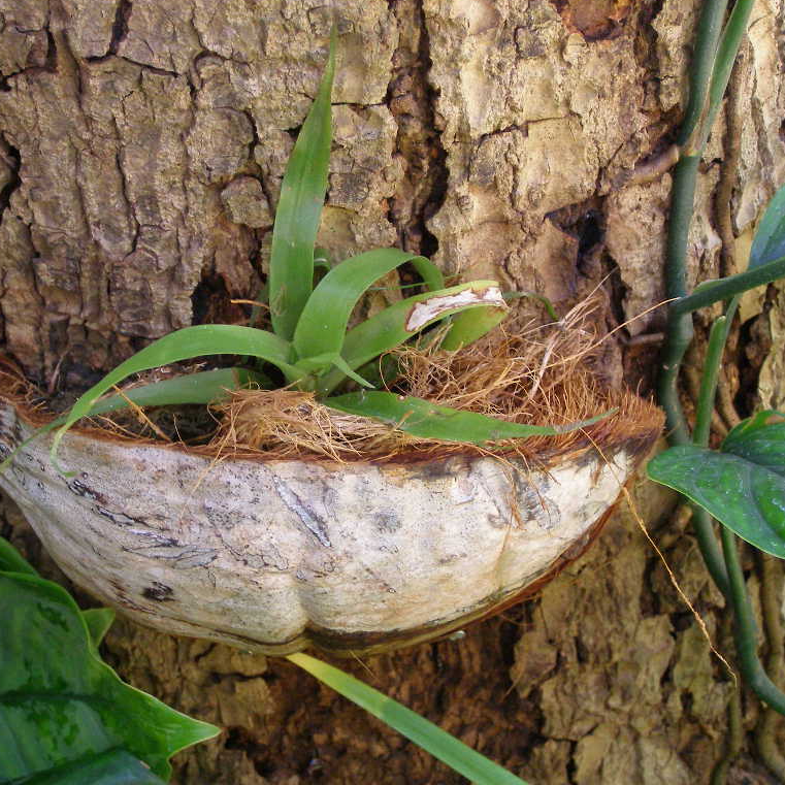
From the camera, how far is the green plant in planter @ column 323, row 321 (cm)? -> around 44.7 centimeters
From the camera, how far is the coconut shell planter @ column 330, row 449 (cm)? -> around 44.5 centimeters
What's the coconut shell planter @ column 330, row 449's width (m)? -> around 0.233 meters
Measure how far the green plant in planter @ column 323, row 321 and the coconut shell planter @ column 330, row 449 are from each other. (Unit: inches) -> around 1.8 inches
